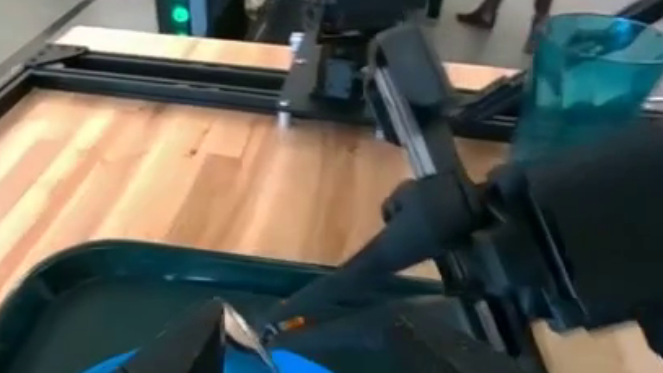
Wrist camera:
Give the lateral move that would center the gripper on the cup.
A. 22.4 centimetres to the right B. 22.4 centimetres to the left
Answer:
A
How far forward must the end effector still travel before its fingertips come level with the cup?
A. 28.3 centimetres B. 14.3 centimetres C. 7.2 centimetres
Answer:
A
